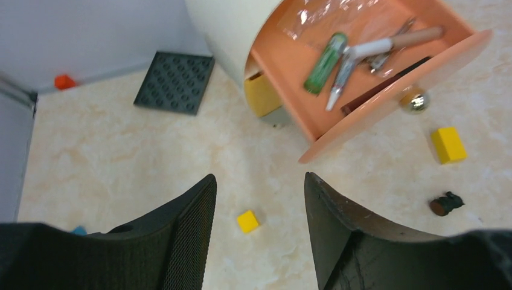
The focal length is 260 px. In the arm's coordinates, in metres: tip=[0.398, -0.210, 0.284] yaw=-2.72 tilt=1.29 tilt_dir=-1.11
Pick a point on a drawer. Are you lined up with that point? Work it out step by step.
Drawer: pixel (285, 58)
Spot straight below the gripper: (281, 230)
Offset right in the image: about 0.018 m
Offset up in the image: about 0.152 m
Image right, in the arm's axes = (cos(yaw), sin(yaw)) = (cos(-2.72), sin(-2.72)) = (-0.912, -0.409)
Image up, in the arm's axes = (-sin(yaw), cos(yaw)) = (0.409, -0.912)
Move = offset right * image right + offset up * image up = 0.018 * (-0.912, -0.409) + 0.152 * (0.409, -0.912) = (0.046, -0.146) m
Goal = tip + move = (0.398, -0.210) + (0.046, -0.146) = (0.444, -0.356) m
Distance to move = sqrt(0.046^2 + (-0.146)^2) = 0.153 m
Lined up (within 0.02 m)? 0.153 >= 0.02, so no
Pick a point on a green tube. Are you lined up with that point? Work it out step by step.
Green tube: pixel (333, 51)
Spot straight below the gripper: (281, 230)
Offset right in the image: about 0.066 m
Offset up in the image: about 0.147 m
Image right, in the arm's axes = (cos(yaw), sin(yaw)) = (cos(-2.72), sin(-2.72)) = (-0.912, -0.409)
Image up, in the arm's axes = (-sin(yaw), cos(yaw)) = (0.409, -0.912)
Move = offset right * image right + offset up * image up = 0.066 * (-0.912, -0.409) + 0.147 * (0.409, -0.912) = (0.000, -0.161) m
Goal = tip + move = (0.398, -0.210) + (0.000, -0.161) = (0.398, -0.371) m
Distance to move = sqrt(0.000^2 + (-0.161)^2) = 0.161 m
Lined up (within 0.02 m)? 0.161 >= 0.02, so no
